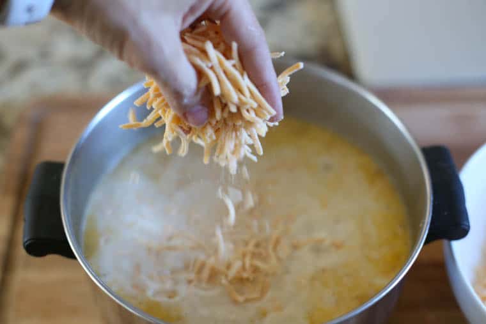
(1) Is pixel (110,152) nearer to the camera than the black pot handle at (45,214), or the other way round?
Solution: the black pot handle at (45,214)
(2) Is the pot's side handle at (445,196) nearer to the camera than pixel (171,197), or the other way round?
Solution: the pot's side handle at (445,196)
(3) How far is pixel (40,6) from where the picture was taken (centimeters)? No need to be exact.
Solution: roughly 47 cm
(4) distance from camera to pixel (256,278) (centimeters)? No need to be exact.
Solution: roughly 60 cm
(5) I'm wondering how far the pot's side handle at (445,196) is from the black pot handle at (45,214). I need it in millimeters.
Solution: roughly 279 mm
